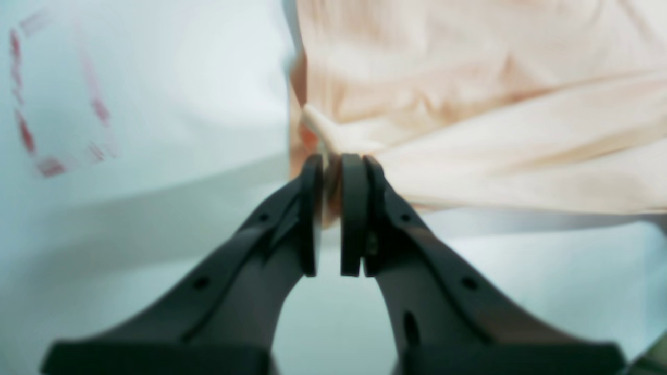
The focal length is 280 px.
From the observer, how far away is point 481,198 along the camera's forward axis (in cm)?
25.2

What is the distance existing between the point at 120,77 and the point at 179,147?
3.49 inches

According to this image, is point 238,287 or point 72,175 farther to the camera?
point 72,175

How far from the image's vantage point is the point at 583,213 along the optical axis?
10.61 inches

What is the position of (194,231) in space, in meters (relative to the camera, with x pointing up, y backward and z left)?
(-0.037, -0.255, 0.130)

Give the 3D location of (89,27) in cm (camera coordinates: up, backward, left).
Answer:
(15.6, -26.5, 23.8)

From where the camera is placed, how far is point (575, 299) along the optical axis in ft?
0.872

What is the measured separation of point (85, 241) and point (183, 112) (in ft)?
0.481

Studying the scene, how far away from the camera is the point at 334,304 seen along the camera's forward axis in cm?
25.6

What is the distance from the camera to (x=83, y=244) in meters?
0.252

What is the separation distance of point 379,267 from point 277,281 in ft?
0.116

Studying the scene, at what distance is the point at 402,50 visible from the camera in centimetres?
24.1

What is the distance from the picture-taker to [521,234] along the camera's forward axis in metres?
0.266

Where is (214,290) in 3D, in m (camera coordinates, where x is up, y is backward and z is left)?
(-0.021, -0.060, 0.027)

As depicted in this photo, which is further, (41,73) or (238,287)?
(41,73)

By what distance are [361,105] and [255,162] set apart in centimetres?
10.9

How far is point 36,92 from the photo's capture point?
26.0cm

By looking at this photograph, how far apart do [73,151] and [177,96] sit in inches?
4.25

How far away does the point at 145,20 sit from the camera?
0.266 metres

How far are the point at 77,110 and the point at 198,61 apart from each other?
12.1cm
